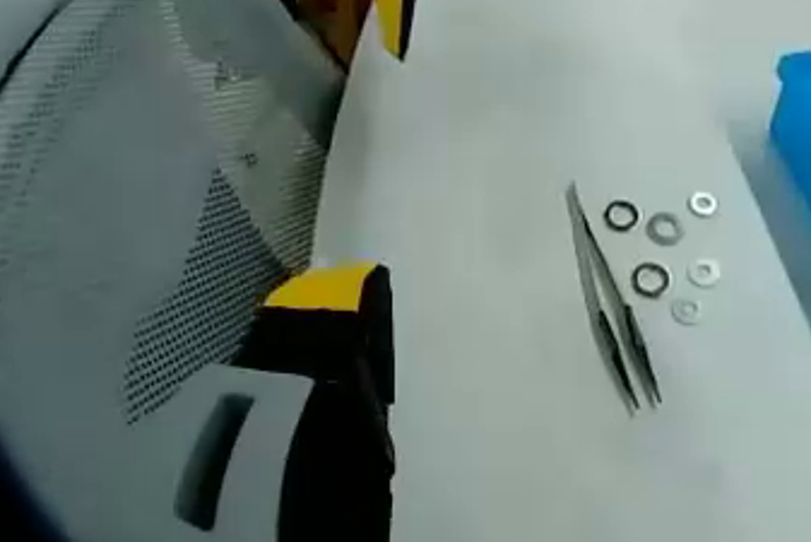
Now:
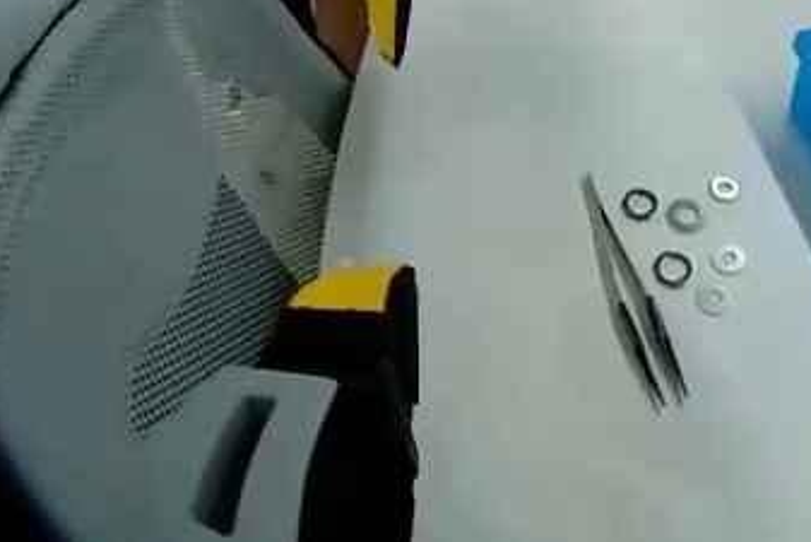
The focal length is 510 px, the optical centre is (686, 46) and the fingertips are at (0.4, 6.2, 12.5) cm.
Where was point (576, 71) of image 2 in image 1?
[566, 76]
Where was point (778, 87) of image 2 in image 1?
[760, 108]
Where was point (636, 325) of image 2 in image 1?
[614, 333]
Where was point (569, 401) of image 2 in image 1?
[547, 402]
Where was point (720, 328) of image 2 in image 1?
[694, 338]
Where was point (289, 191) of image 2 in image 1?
[282, 186]
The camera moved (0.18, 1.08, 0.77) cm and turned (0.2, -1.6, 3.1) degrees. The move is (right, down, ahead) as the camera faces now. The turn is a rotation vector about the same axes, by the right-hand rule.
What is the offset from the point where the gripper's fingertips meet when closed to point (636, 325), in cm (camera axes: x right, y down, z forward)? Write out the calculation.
Same point in image 1: (614, 333)
Lens distortion: too large to triangulate
Depth ≈ 19.1 cm
Right of the camera ≈ -2.1 cm
Down from the camera ≈ 11.7 cm
From the fingertips = (right, down, depth) − fingertips = (-2.1, 11.7, 19.1) − (0.4, 6.2, 12.5) = (-2.5, 5.5, 6.6) cm
Would the fingertips close on that exact spot? no
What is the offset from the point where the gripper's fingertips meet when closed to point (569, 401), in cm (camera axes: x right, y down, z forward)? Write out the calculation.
Same point in image 1: (547, 402)
Lens distortion: too large to triangulate
Depth ≈ 16.0 cm
Right of the camera ≈ -4.6 cm
Down from the camera ≈ 13.8 cm
From the fingertips = (right, down, depth) − fingertips = (-4.6, 13.8, 16.0) − (0.4, 6.2, 12.5) = (-5.0, 7.6, 3.5) cm
Would the fingertips close on that exact spot? no
